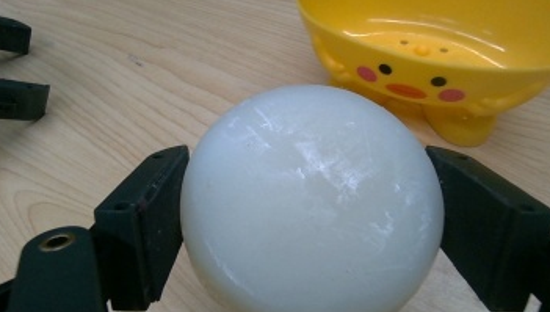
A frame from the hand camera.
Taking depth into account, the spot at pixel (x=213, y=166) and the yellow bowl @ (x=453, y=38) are 15.6 centimeters apart.
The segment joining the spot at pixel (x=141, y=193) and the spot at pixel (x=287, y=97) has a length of 4.3 centimeters.
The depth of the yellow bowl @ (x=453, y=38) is 17.5 centimeters.
